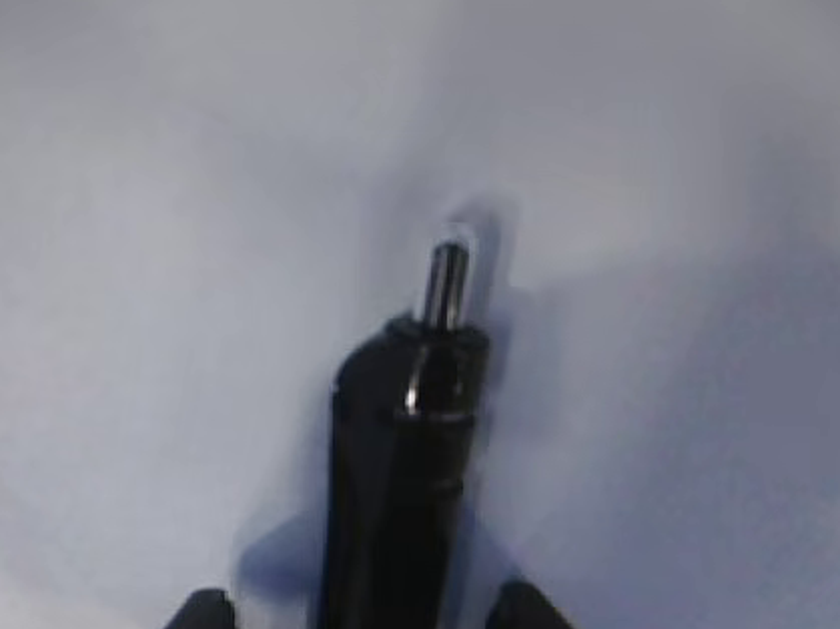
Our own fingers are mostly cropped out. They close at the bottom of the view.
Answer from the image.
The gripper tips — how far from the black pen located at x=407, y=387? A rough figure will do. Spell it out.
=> Three centimetres.
